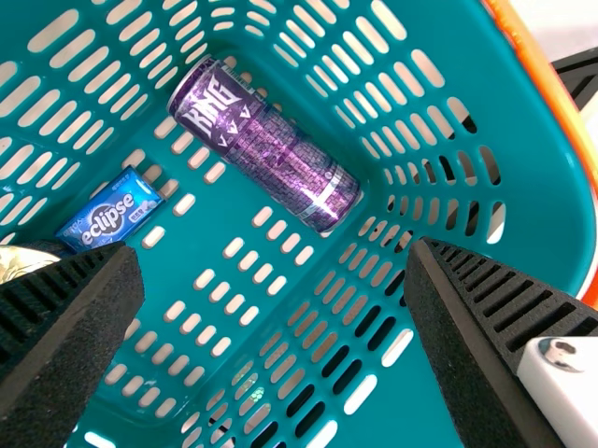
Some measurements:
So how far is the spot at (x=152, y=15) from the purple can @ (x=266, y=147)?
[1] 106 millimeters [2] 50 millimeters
1
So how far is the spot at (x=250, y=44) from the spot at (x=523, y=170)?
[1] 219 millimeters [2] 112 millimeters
1
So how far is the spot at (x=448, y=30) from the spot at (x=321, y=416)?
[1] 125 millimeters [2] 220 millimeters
2
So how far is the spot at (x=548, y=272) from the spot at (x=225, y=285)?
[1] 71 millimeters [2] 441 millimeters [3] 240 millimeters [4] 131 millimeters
3
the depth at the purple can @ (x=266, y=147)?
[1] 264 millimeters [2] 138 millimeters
1
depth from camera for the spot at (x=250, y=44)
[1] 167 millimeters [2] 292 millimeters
2
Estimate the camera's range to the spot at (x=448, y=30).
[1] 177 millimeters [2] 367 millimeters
1
